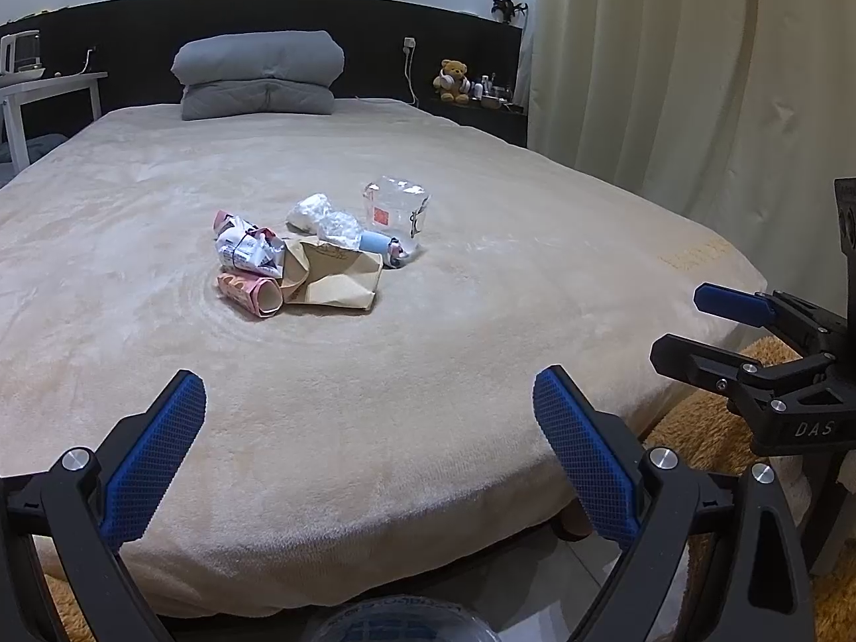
<question>If an object sitting exactly at the photo's centre swapped places with the dark headboard at pixel (136, 36), which way would the dark headboard at pixel (136, 36) move, right or left?</question>
<answer>right</answer>
<question>If this photo were rotated 90 degrees counterclockwise, would the dark headboard at pixel (136, 36) end up nearer the bottom or top?</question>
<answer>bottom</answer>
